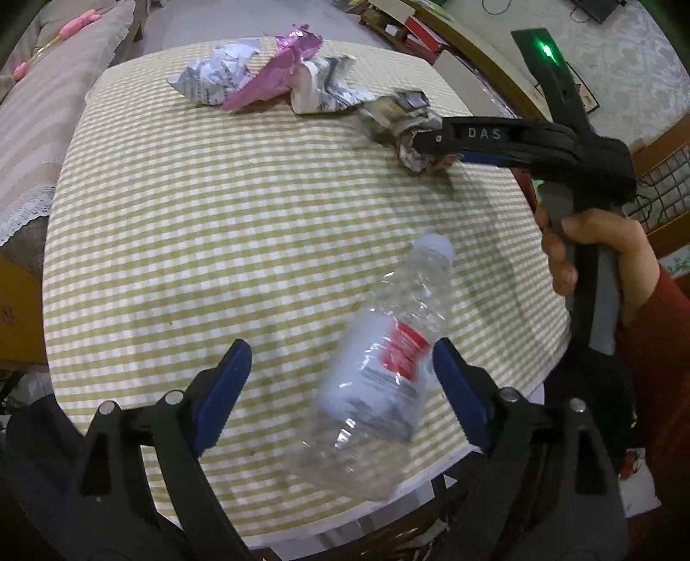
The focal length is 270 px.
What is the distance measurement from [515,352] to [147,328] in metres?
0.296

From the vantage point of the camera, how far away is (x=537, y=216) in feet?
0.456

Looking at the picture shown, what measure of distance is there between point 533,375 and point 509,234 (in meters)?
0.154

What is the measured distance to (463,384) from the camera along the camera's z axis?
81mm

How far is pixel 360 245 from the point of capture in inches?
7.40

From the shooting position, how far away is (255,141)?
0.189 metres

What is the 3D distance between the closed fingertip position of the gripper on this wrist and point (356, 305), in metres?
0.046

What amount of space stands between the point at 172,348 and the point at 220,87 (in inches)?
8.14

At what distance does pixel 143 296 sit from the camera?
0.131 meters

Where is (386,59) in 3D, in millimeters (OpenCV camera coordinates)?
(63, -322, 306)

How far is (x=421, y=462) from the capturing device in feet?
0.489

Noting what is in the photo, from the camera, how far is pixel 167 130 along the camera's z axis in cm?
16.8

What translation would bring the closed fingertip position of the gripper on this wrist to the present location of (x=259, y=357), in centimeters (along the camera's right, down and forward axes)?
(-5.0, 1.6, 1.5)

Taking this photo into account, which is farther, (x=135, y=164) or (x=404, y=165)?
(x=404, y=165)

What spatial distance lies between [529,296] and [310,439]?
252mm

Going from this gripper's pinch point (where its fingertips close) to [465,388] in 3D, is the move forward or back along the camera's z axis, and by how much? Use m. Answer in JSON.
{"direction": "back", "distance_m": 0.051}

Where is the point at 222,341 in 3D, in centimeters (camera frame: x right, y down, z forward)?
(-7.2, 4.1, 14.1)

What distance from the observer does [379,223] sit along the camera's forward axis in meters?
0.199

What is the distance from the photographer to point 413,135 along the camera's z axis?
19.7 cm

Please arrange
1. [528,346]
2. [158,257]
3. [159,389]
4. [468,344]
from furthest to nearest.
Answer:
[528,346], [468,344], [158,257], [159,389]

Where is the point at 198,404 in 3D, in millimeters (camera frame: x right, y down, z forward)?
(-47, 42, 67)

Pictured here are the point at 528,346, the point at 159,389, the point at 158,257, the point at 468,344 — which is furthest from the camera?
the point at 528,346

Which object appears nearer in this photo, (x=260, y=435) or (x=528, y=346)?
(x=260, y=435)

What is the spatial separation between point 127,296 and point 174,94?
0.204 m

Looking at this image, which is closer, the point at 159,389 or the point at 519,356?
the point at 159,389

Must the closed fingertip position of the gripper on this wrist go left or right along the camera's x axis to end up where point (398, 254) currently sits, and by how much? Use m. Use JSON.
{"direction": "right", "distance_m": 0.040}

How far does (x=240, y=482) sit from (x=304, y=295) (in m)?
0.130
